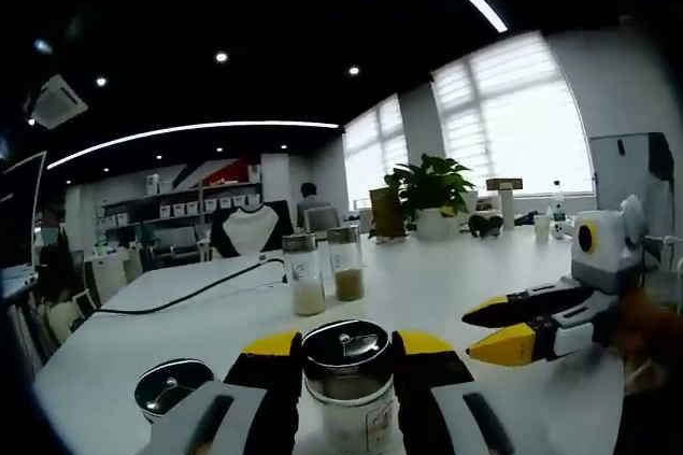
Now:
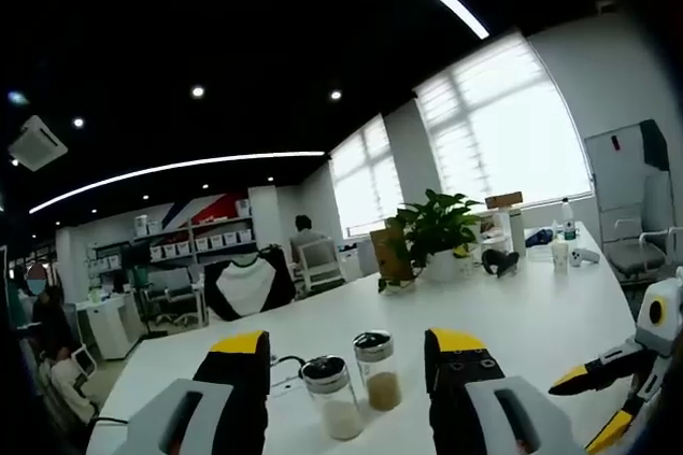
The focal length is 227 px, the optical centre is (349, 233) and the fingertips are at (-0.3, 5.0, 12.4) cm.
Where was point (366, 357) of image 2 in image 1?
[332, 236]
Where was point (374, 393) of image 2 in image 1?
[341, 283]
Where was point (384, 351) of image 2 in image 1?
[350, 232]
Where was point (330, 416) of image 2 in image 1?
[297, 295]
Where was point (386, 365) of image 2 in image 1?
[353, 256]
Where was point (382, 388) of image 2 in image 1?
[348, 279]
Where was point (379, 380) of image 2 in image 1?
[346, 274]
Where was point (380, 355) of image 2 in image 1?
[345, 234]
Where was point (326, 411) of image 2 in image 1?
[295, 290]
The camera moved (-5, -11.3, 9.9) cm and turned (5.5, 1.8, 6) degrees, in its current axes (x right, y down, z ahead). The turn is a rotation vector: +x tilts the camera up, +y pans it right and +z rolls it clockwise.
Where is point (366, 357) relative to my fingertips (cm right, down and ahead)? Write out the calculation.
Match in image 1: (332, 236)
Lens distortion: too large to triangulate
Depth by eye ≈ 25.8 cm
Right of the camera ≈ 2.2 cm
Down from the camera ≈ 15.9 cm
From the fingertips = (right, down, depth) − fingertips = (2.2, 15.9, 25.8) − (-0.3, 5.0, 12.4) = (2.5, 10.9, 13.4) cm
If I closed now, would that point be between the fingertips? no
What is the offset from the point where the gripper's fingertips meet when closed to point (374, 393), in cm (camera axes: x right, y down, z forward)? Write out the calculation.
Match in image 1: (341, 283)
Lens distortion: too large to triangulate
Depth by eye ≈ 26.0 cm
Right of the camera ≈ 3.6 cm
Down from the camera ≈ 22.5 cm
From the fingertips = (right, down, depth) − fingertips = (3.6, 22.5, 26.0) − (-0.3, 5.0, 12.4) = (3.9, 17.5, 13.6) cm
If I closed now, would that point be between the fingertips? no
